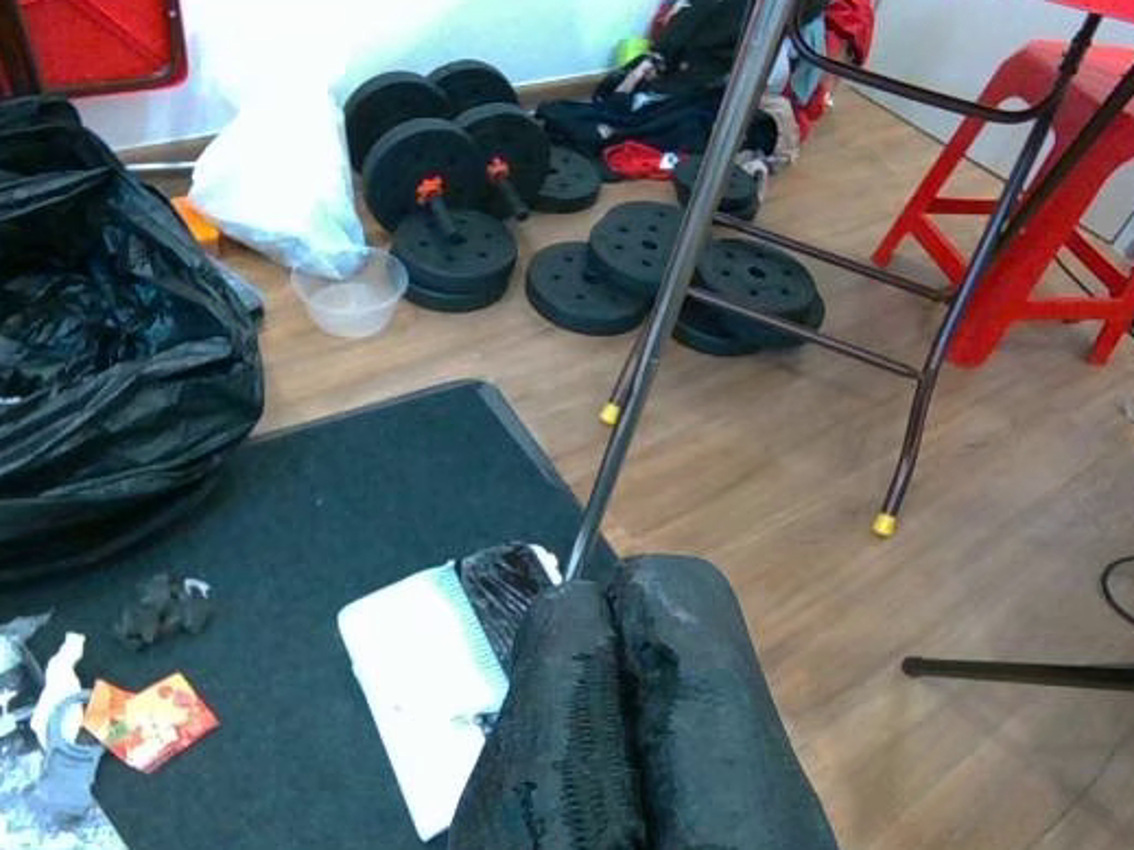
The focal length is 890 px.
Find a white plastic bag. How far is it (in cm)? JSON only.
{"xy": [272, 180], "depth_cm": 134.9}
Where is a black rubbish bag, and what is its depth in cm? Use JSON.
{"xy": [81, 263], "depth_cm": 108.5}
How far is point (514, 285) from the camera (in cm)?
147.7
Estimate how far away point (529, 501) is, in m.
1.160
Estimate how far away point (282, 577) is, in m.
1.025
